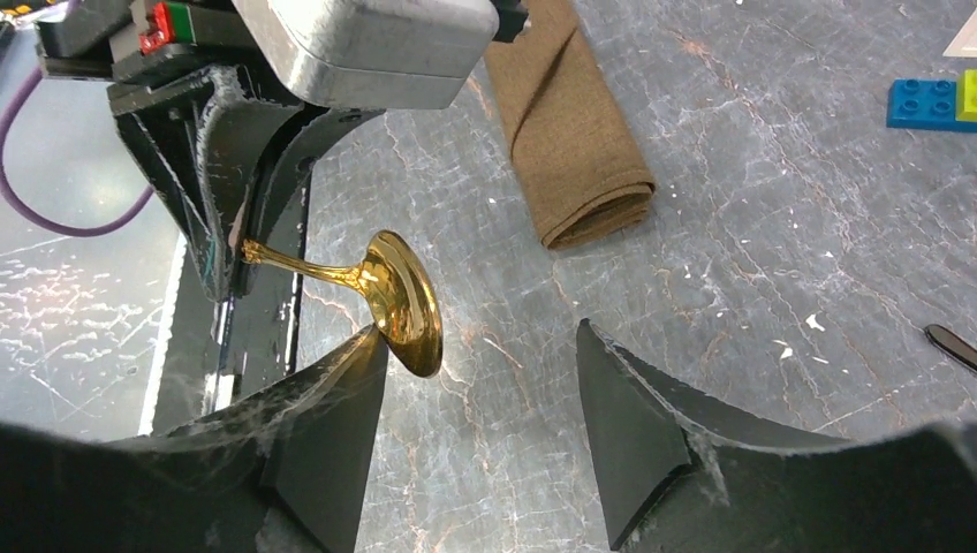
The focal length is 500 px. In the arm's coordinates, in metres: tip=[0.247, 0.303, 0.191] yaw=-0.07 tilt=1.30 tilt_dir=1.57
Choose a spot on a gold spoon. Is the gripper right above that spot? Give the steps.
Gold spoon: at (388, 279)
Where the gripper would land: (480, 334)
Gap right in the picture ≈ -0.015 m
Gap up in the picture ≈ 0.006 m
Picture right, in the arm's axes = (cos(yaw), sin(yaw)) = (cos(-0.07), sin(-0.07)) = (0.998, -0.070)
Picture up, in the arm's axes = (-sin(yaw), cos(yaw)) = (0.070, 0.998)
Move = gap right × picture right + gap up × picture up = -0.015 × (0.998, -0.070) + 0.006 × (0.070, 0.998) = (-0.015, 0.007) m
Target = tip + move = (0.247, 0.303) + (-0.015, 0.007) = (0.232, 0.310) m
Length of the move = √((-0.015)² + 0.007²) = 0.017 m
Lined up (within 0.02 m)? 0.017 < 0.02, so yes
